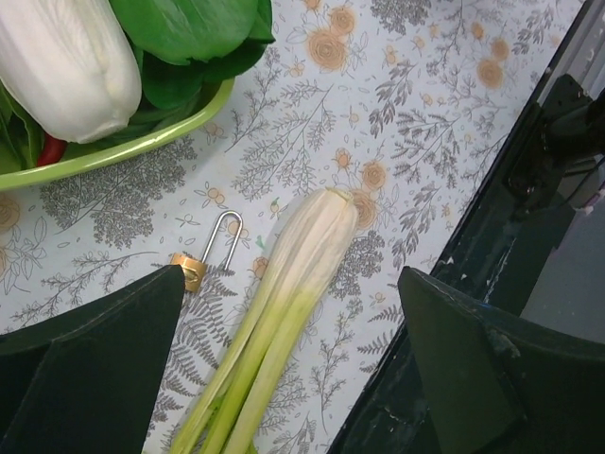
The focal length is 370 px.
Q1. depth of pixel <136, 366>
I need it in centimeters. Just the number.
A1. 10.7

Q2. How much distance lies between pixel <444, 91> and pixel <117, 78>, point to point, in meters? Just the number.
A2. 0.363

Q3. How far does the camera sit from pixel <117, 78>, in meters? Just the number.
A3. 0.210

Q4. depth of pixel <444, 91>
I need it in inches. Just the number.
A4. 17.0

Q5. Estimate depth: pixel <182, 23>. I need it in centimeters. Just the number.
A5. 21.2

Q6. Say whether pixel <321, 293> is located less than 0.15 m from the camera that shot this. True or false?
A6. false

